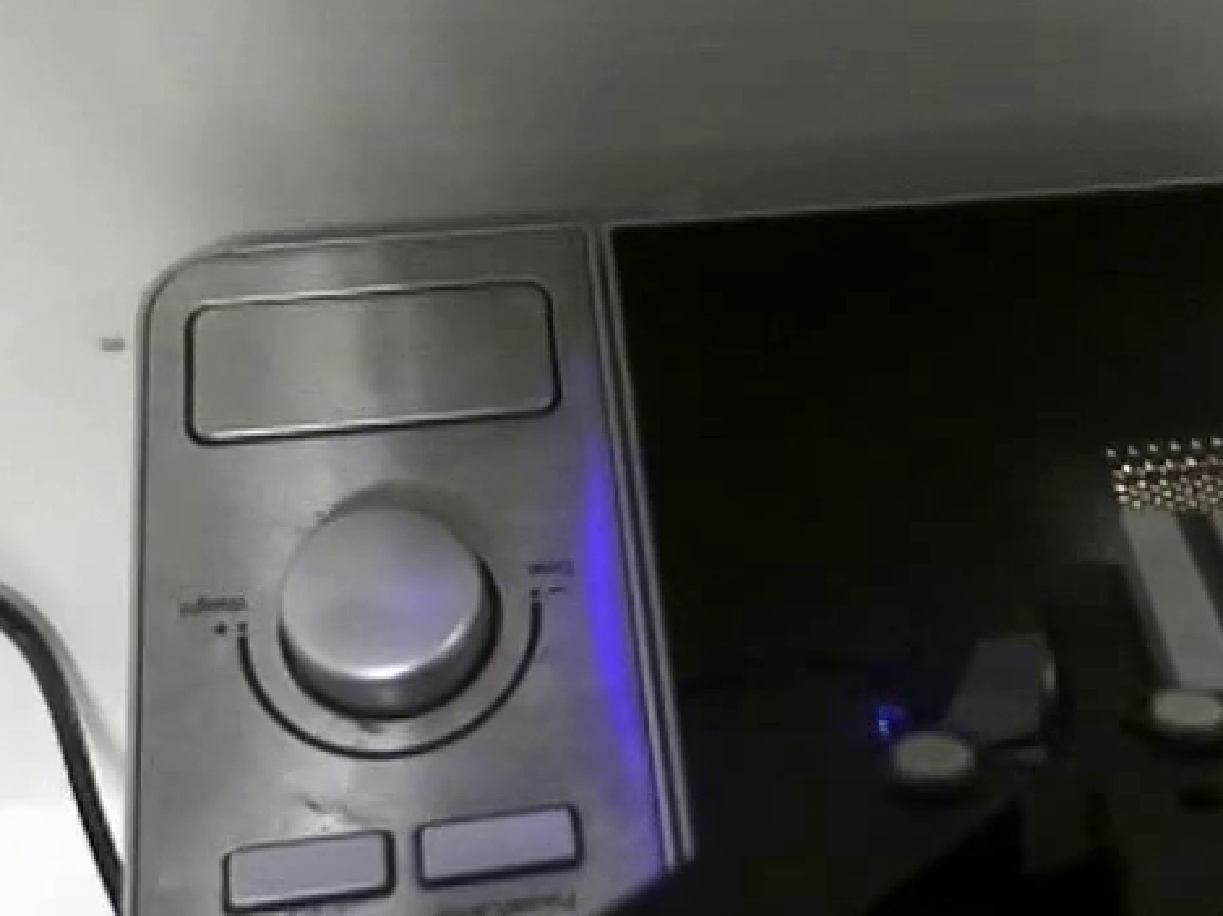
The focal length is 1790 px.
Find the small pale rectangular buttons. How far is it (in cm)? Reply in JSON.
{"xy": [306, 872], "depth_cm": 25.6}
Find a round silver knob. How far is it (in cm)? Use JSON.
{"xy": [389, 606], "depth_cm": 26.9}
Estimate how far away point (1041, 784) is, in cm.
12.5
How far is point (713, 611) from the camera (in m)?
0.285
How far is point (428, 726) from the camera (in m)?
0.268
